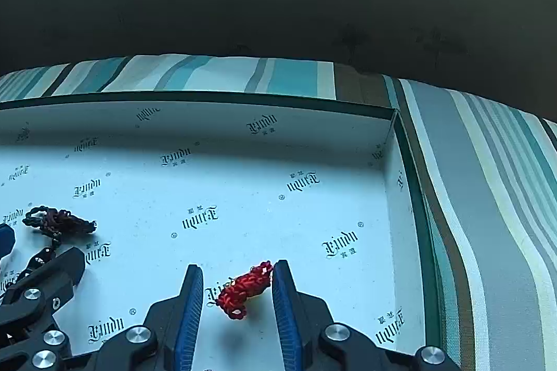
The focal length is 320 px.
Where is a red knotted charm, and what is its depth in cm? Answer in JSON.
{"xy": [245, 288], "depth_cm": 12.3}
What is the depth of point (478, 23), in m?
0.38
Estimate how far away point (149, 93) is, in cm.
18.8
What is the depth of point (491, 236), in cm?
15.6
